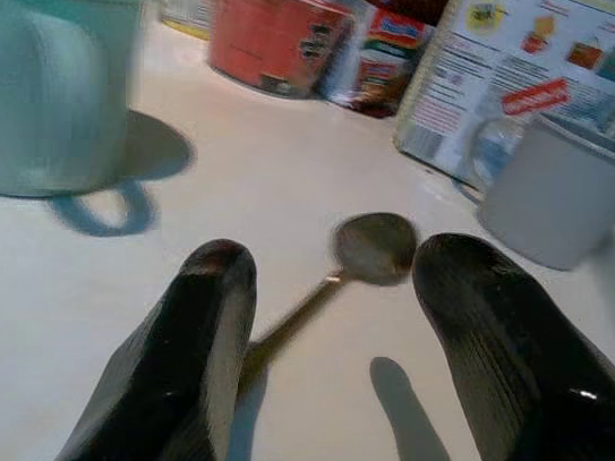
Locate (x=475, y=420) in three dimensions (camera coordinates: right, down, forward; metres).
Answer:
(0.030, 0.034, 0.081)

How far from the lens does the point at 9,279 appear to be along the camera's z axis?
0.143 metres

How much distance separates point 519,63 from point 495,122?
0.046 meters

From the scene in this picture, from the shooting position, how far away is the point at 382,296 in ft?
0.684

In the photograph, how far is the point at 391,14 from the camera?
1.369 feet

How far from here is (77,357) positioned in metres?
0.130

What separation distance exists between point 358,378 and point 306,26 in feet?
1.018

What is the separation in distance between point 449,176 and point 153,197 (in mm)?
273

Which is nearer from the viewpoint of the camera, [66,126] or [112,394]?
[112,394]

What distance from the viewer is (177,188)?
0.223m

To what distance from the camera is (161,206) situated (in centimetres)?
20.6

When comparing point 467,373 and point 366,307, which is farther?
point 366,307

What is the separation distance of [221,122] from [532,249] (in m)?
0.227

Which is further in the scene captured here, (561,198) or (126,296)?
(561,198)

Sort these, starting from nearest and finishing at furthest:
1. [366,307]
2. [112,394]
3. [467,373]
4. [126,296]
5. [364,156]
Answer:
[112,394] → [467,373] → [126,296] → [366,307] → [364,156]

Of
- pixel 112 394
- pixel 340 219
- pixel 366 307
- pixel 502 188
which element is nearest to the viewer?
pixel 112 394

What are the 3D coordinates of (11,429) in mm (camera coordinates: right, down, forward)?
(-70, 47, 108)

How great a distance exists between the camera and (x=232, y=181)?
24.9 centimetres

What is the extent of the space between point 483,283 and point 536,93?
313 millimetres

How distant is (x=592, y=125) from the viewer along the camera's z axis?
1.088ft

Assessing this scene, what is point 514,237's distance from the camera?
30.8 cm

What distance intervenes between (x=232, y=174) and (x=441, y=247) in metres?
0.178

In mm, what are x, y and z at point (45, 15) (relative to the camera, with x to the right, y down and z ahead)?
(-81, -67, 140)
